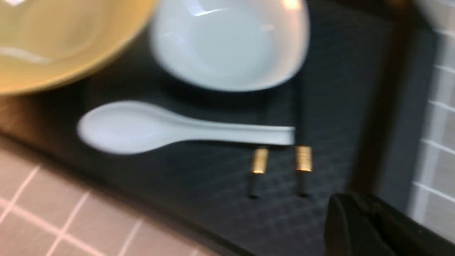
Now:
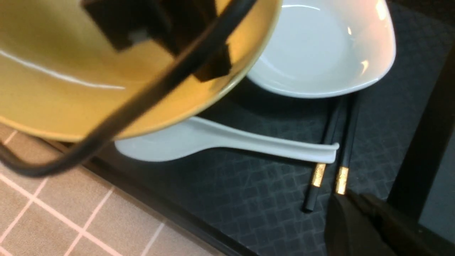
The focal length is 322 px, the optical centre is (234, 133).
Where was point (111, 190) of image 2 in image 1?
[88, 192]
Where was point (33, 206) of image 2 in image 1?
[11, 213]
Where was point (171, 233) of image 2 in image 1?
[149, 229]
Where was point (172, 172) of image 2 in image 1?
[147, 171]
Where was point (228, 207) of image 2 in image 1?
[203, 200]
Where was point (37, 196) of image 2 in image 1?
[16, 202]
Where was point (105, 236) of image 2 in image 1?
[85, 236]
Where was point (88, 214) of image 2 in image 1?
[67, 217]
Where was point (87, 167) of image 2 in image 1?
[64, 171]
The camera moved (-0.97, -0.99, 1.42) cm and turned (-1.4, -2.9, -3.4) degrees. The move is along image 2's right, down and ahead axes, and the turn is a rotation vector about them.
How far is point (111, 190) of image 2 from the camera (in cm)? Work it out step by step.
Same point in image 1: (88, 192)
Lens distortion: small
Without the rotation = (88, 192) rotated by (1.4, 2.9, 3.4) degrees = (105, 175)
Shift in y = 175 - 190 = -15 px
Pixels from centre = 175 - 133 = 42 px
Depth = (focal length * move down - pixels from centre * move ahead) / shift = (322 * (-0.99) - 42 * 1.42) / (-15) = (-318.78 - 59.64) / (-15) = -378.42 / (-15) = 25.2 cm
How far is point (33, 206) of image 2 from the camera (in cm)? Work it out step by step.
Same point in image 1: (11, 213)
Lens distortion: small
Without the rotation = (11, 213) rotated by (1.4, 2.9, 3.4) degrees = (31, 190)
Shift in y = 190 - 206 = -16 px
Pixels from centre = 190 - 133 = 57 px
Depth = (focal length * move down - pixels from centre * move ahead) / shift = (322 * (-0.99) - 57 * 1.42) / (-16) = (-318.78 - 80.94) / (-16) = -399.72 / (-16) = 25.0 cm
